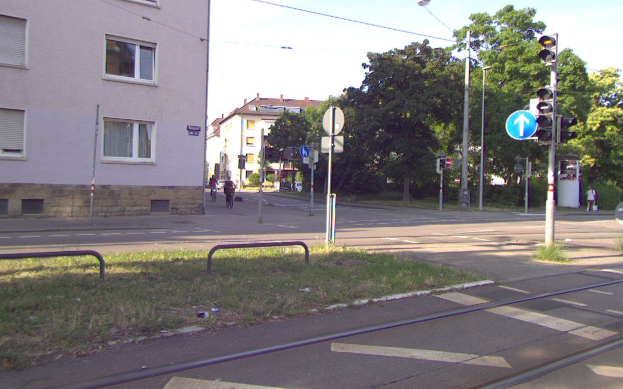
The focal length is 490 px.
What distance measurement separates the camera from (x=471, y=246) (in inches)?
449

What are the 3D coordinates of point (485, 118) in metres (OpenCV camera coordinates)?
(11.54, -4.96, 34.94)

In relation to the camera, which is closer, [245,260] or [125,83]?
[245,260]

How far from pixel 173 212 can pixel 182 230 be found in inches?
211

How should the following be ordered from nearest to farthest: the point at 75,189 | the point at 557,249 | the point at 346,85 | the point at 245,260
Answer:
1. the point at 245,260
2. the point at 557,249
3. the point at 75,189
4. the point at 346,85

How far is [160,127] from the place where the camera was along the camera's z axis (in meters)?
18.3

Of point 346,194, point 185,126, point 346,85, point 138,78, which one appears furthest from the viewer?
point 346,194

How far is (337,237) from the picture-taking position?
12.9m

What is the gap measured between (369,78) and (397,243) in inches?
1004

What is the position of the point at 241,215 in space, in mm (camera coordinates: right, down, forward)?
(-2751, 792, 19192)

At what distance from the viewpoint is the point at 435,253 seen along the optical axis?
10.3m

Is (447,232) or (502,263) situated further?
(447,232)

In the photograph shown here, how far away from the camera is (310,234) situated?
1321 centimetres

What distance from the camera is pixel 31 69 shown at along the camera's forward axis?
15274 mm

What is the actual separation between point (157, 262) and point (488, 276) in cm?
515

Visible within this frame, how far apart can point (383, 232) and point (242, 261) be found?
7386 mm

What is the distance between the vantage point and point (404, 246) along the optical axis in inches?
438

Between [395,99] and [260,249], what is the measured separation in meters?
27.0

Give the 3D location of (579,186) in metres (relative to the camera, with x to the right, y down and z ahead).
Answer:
(21.89, -0.65, 44.01)

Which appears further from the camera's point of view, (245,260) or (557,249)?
(557,249)

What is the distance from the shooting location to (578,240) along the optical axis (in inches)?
535

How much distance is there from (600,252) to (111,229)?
38.7ft

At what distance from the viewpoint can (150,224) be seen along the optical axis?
15173 mm
